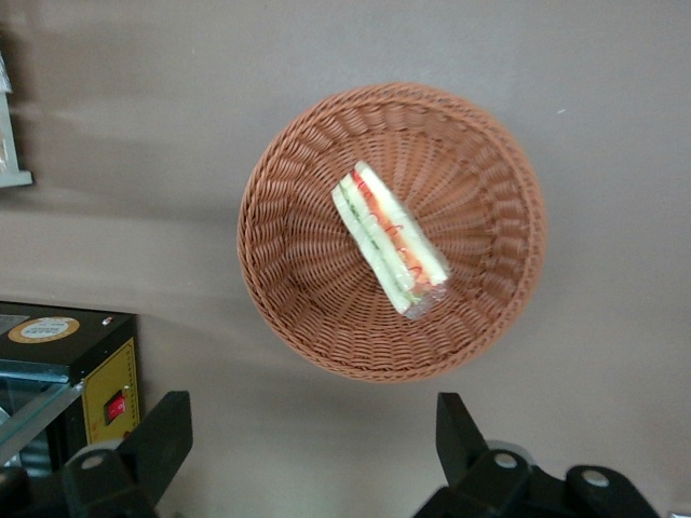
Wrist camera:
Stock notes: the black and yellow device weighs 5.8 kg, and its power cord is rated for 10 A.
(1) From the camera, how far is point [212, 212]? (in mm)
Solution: 453 millimetres.
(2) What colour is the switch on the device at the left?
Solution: The switch is red.
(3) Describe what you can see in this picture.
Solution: A round woven basket with a wrapped sandwich inside it sits on a plain grey surface. To the lower left is a black and yellow device with a red switch, and part of a pale object shows at the left edge. Two black gripper fingers reach in from the bottom.
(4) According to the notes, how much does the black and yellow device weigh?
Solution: The device weighs 5.8 kg.
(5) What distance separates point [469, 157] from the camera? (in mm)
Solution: 410 millimetres.
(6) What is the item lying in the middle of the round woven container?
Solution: A wrapped sandwich.
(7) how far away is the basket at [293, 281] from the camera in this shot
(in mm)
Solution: 459 millimetres.
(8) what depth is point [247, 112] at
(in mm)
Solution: 422 millimetres.
